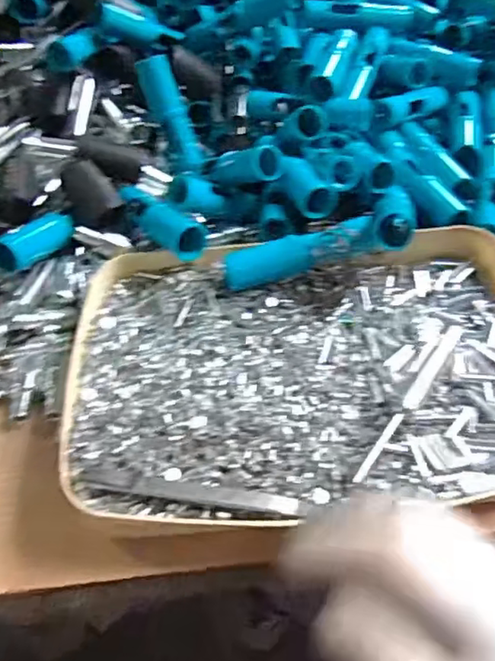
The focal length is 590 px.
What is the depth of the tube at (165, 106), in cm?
59.1
